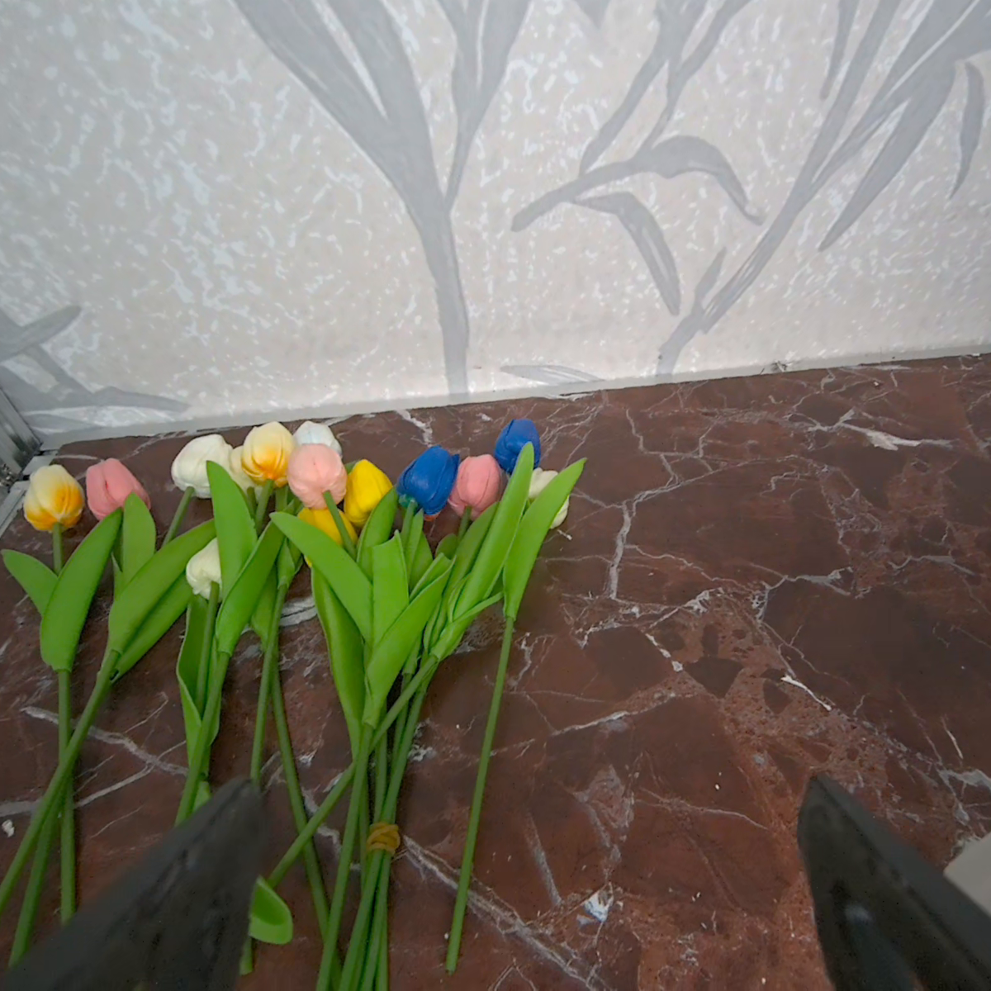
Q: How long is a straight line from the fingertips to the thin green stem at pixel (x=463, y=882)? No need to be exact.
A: 19 centimetres
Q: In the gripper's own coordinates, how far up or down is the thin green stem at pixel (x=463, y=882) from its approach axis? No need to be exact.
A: 16 centimetres down
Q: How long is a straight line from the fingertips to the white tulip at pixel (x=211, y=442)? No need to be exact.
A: 40 centimetres
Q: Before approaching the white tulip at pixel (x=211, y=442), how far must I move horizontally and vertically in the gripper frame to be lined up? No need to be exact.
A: 23 centimetres left, then 6 centimetres down
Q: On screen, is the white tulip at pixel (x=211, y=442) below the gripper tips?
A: no
